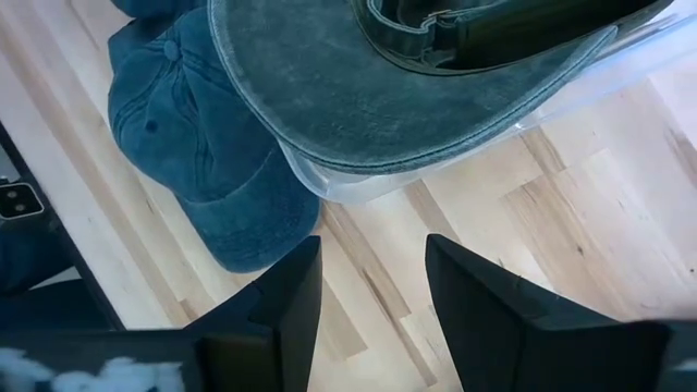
Identify whichever of the point at (351, 269) and the point at (623, 159) lies farther from the camera.
A. the point at (351, 269)
B. the point at (623, 159)
Answer: A
Give an estimate of the distance between the point at (623, 159) and the point at (216, 295).
A. 40.0 cm
B. 19.4 cm
Answer: A
Along the viewing direction, how far away is the point at (259, 313)?
A. 2.5 cm
B. 6.3 cm
C. 4.0 cm
Answer: B
I'd like the distance from the camera to the point at (185, 48).
A. 57.1 cm
B. 28.0 cm
Answer: B
What distance separates the point at (216, 295) from the camera?
A. 67.0 cm
B. 39.2 cm
Answer: B
distance camera the point at (596, 254)
A. 28.0 cm
B. 73.2 cm
C. 45.3 cm
D. 118.2 cm
Answer: A
Please estimate how far the point at (96, 122) lies from the point at (351, 269).
A. 33.4 cm
B. 15.2 cm
C. 22.5 cm
Answer: A
how far away is the point at (96, 122) from the camera in this shot
A. 61.2 cm
B. 40.0 cm
Answer: B
